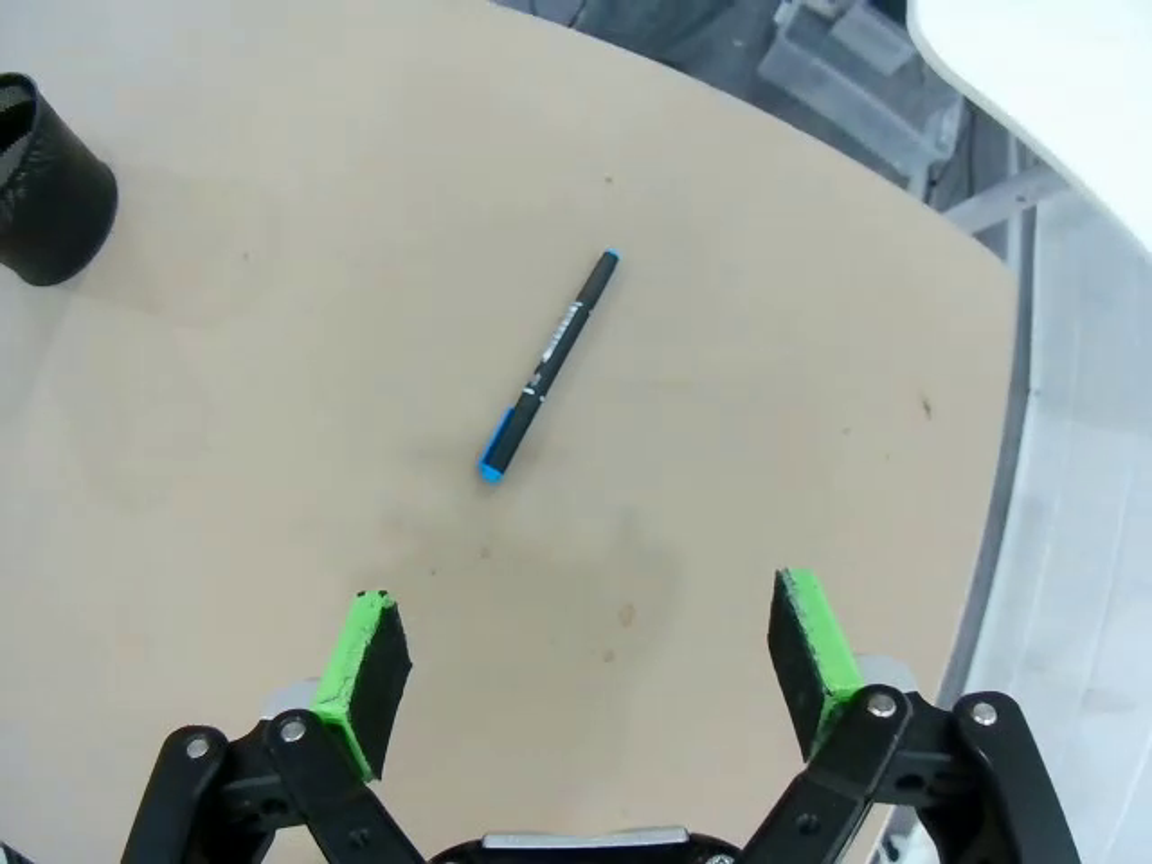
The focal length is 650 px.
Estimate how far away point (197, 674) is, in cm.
27.3
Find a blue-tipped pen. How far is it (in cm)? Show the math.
Pixel: (549, 366)
Edges: (484, 480), (608, 250)
Apparent size = √((608 − 484)² + (480 − 250)²) = 261 px
Real size ≈ 13.3 cm
Depth = focal length × real size ÷ apparent size = 650 × 13.3 ÷ 261 = 33.1 cm
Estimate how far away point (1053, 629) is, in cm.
113.0
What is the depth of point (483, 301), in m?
0.318
